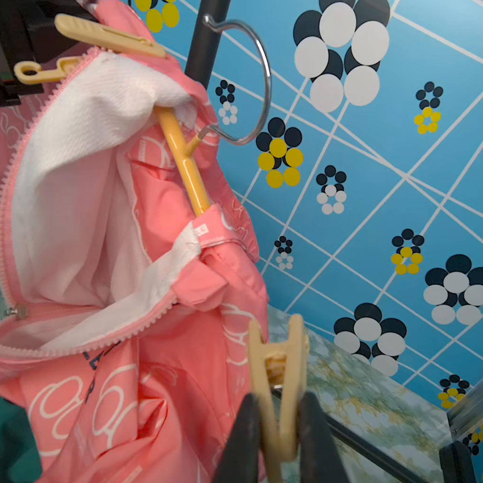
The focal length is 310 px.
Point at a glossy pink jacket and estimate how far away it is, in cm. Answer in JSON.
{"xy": [151, 394], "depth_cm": 18.5}
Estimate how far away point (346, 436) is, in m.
0.519
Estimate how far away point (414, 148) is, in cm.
52.1
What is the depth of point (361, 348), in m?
0.688
